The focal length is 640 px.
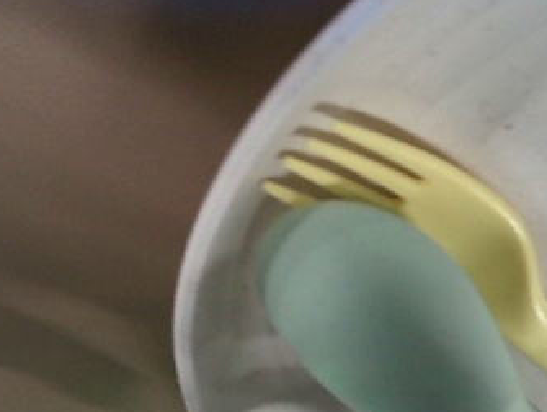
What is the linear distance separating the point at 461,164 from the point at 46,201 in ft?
0.266

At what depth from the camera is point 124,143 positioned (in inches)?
4.77

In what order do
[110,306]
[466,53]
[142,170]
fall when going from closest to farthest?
[466,53], [142,170], [110,306]

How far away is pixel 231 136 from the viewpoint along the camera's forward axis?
0.386 ft

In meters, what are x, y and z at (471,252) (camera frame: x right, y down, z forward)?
(0.036, 0.009, 0.113)

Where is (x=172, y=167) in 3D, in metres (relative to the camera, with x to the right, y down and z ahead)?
(-0.019, -0.007, 0.123)

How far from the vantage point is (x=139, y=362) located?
159mm

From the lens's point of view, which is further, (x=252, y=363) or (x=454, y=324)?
(x=252, y=363)

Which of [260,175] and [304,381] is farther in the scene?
[304,381]

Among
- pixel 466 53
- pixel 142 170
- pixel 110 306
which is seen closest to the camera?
pixel 466 53

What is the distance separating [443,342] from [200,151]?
57 millimetres

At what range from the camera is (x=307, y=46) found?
10.6 centimetres

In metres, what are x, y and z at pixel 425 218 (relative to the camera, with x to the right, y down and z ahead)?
(0.027, 0.002, 0.111)

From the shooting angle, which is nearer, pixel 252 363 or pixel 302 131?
pixel 302 131

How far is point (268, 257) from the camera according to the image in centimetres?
10.9

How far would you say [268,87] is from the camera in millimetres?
111

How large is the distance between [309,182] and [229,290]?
0.028 m

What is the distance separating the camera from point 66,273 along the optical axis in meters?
0.143

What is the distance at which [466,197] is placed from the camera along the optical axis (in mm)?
108

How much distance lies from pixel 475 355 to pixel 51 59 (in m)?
0.091

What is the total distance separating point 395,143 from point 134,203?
55 mm

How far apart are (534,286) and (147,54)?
8.1cm

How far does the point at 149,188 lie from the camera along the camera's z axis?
12.7 cm
